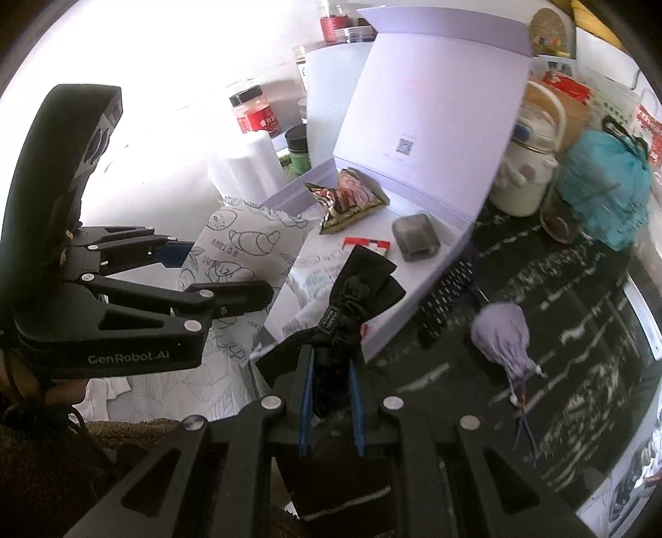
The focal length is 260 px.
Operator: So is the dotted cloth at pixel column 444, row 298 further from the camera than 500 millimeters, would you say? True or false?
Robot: False.
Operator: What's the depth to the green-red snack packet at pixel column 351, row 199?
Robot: Roughly 311 millimeters from the viewpoint.
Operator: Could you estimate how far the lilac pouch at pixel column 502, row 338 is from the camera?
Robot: Maybe 194 millimeters.
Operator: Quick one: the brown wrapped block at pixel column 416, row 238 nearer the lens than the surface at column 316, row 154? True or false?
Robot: True.
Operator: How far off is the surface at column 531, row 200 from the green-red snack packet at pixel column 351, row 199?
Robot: About 262 millimeters.
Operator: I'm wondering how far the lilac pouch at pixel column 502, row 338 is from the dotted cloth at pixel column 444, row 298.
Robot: It comes to 74 millimeters.
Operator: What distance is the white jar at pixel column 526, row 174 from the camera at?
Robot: Around 226 millimeters.
